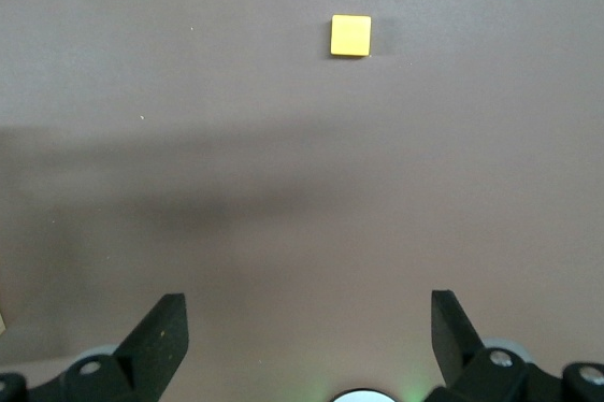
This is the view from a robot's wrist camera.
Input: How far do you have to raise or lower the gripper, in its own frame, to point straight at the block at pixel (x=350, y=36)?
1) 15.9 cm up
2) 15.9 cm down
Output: 1) 15.9 cm up
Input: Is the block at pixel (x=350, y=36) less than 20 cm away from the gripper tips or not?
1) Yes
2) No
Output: 2) No
